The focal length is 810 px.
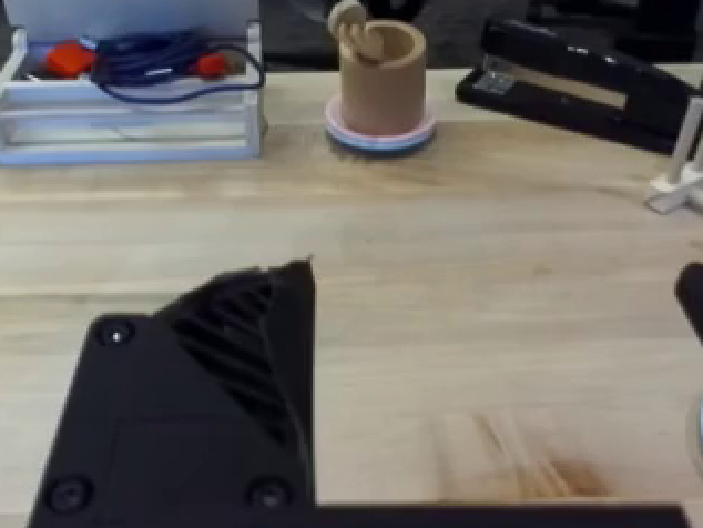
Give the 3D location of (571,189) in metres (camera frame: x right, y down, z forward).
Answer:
(0.141, -0.048, 0.525)

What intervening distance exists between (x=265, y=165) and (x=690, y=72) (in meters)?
0.36

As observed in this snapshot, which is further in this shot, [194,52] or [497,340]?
[194,52]

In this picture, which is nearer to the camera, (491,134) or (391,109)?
(391,109)

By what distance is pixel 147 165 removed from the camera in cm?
54.2

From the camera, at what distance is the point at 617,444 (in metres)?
0.37

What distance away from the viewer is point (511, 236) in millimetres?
487

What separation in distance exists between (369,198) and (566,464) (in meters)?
0.22

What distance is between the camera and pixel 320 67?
2355 millimetres

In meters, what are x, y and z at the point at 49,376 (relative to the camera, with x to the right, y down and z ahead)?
(-0.148, 0.055, 0.394)

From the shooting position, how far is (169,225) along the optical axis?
49.1 centimetres

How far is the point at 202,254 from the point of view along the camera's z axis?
0.47 m

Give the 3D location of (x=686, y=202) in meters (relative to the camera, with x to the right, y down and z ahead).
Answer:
(0.208, -0.038, 0.512)

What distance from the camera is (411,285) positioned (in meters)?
0.45

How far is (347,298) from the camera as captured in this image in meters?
0.44

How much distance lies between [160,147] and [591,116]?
0.30m

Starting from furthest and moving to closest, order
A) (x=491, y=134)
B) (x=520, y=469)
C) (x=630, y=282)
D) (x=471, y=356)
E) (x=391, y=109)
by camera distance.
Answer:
(x=491, y=134), (x=391, y=109), (x=630, y=282), (x=471, y=356), (x=520, y=469)

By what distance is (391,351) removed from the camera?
41.0 cm

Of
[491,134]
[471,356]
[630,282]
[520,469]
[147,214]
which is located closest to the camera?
[520,469]

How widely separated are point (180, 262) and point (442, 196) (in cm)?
17.1

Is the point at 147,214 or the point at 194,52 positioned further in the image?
the point at 194,52

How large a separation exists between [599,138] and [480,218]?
13.6cm

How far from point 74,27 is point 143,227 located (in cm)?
19.7
